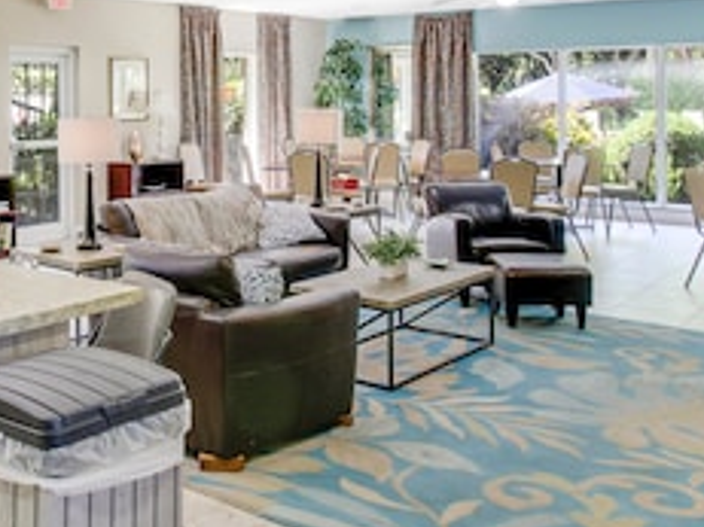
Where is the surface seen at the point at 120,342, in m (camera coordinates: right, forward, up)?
(-0.71, 2.88, -0.25)

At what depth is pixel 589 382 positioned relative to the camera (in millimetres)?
5285

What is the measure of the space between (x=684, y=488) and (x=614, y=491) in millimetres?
277

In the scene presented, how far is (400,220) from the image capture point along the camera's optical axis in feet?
36.5

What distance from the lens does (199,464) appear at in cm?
379

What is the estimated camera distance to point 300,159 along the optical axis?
909 cm

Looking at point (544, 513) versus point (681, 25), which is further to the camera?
point (681, 25)

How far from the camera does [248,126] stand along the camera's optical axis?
1162 centimetres

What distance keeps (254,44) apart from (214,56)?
42.6 inches

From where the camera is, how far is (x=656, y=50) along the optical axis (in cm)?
1137

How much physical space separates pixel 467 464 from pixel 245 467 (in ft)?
2.82

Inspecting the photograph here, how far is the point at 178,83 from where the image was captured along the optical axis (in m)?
10.1

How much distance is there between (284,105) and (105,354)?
33.0ft

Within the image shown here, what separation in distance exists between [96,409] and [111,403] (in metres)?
0.04

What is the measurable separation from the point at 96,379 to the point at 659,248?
857cm

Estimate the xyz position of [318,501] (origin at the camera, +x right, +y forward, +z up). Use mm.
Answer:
(-150, 3577, -821)

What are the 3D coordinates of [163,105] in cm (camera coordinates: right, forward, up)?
(-201, 994, 168)

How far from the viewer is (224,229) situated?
259 inches

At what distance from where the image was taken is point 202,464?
12.4 ft
